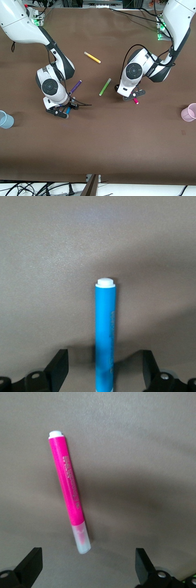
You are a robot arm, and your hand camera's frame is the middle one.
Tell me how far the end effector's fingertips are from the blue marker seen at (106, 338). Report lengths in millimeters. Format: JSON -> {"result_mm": 33}
